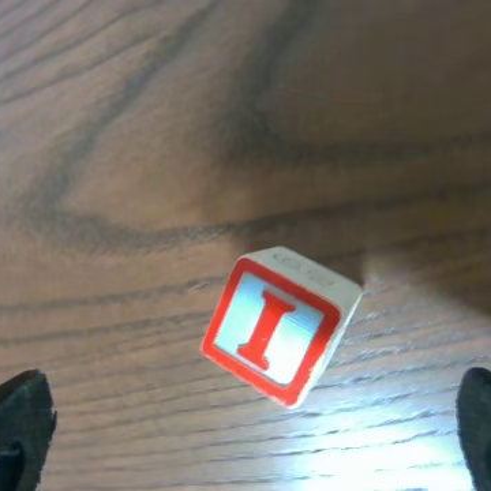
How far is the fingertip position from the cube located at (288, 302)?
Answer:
1.0 in
